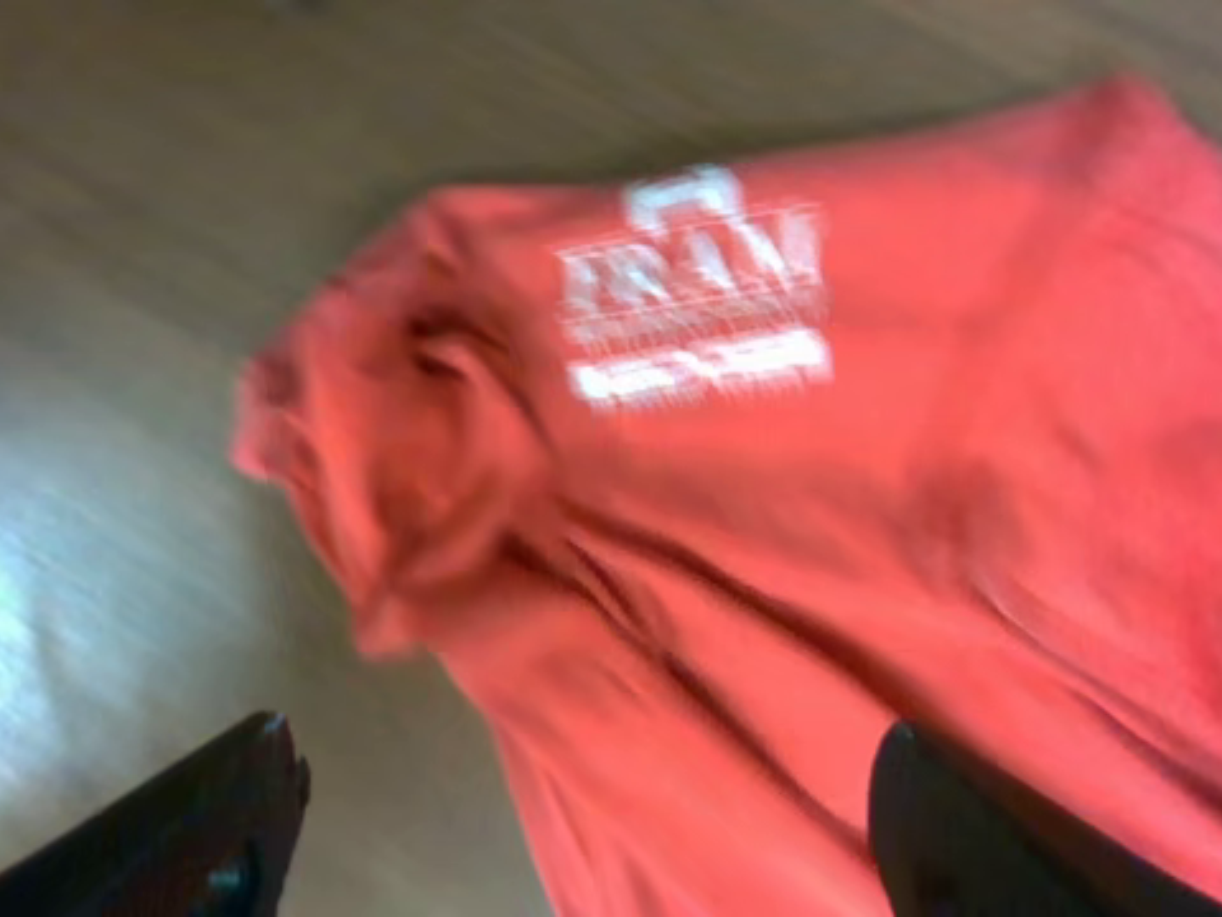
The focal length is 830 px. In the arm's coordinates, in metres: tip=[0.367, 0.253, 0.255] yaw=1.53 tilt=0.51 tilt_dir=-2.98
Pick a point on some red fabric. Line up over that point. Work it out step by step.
Red fabric: pixel (955, 520)
Going straight down, the gripper lands at: (651, 581)
Offset right in the image: about 0.125 m
Offset up in the image: about 0.026 m
Image right, in the arm's axes = (cos(yaw), sin(yaw)) = (cos(1.53), sin(1.53)) = (0.041, 0.999)
Image up, in the arm's axes = (-sin(yaw), cos(yaw)) = (-0.999, 0.041)
Move = offset right * image right + offset up * image up = 0.125 * (0.041, 0.999) + 0.026 * (-0.999, 0.041) = (-0.021, 0.126) m
New position = tip + move = (0.367, 0.253) + (-0.021, 0.126) = (0.346, 0.379) m
Length of the move = sqrt((-0.021)^2 + 0.126^2) = 0.128 m
Lined up to begin with (within 0.02 m)? 0.128 >= 0.02, so no
